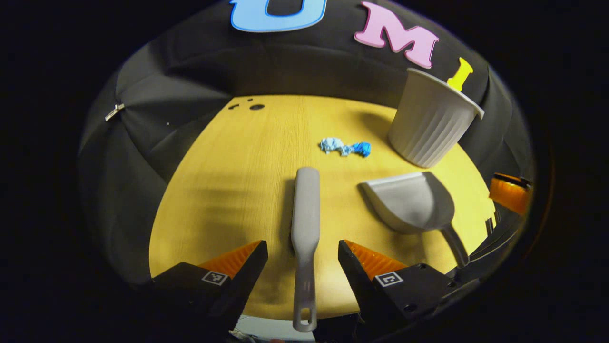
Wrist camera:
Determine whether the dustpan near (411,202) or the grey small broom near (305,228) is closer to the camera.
The grey small broom, it seems.
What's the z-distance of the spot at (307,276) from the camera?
About 11.7 cm from the camera.
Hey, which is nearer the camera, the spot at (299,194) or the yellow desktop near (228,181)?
The spot at (299,194) is closer.
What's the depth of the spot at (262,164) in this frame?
Close to 30.3 cm.
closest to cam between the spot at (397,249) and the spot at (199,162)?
Pretty sure it's the spot at (397,249).
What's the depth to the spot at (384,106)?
It's about 58.6 cm away.
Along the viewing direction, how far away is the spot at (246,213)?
Depth: 22.8 cm.
